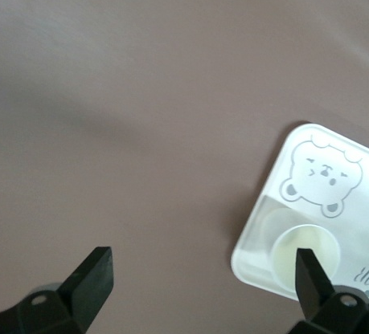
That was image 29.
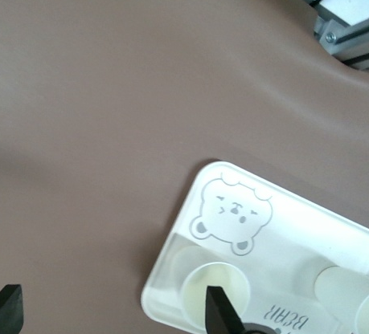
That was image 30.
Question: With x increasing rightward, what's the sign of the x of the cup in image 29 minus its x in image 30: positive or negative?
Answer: Positive.

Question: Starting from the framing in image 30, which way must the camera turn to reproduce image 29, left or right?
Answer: Left.

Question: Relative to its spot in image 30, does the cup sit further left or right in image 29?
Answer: Right.

